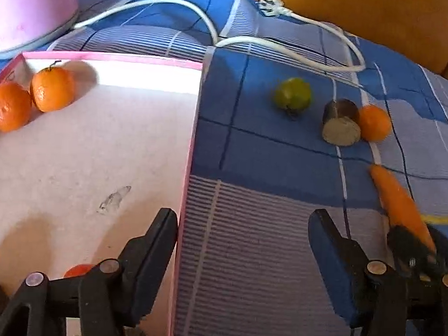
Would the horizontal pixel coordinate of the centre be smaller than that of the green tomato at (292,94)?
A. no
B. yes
B
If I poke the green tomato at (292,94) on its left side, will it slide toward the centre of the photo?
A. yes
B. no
B
